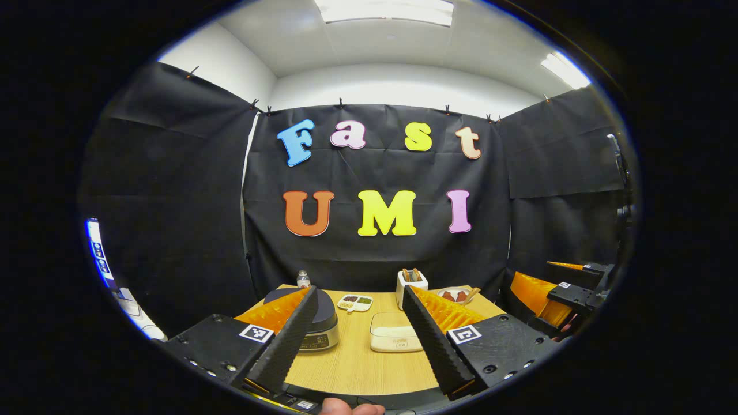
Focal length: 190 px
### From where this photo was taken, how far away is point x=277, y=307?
0.098 m

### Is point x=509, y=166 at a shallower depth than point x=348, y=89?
yes

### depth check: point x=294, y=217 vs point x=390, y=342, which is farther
point x=294, y=217

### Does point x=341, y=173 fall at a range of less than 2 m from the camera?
yes

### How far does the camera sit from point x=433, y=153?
1.052 m

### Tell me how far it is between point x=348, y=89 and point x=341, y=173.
0.927 m

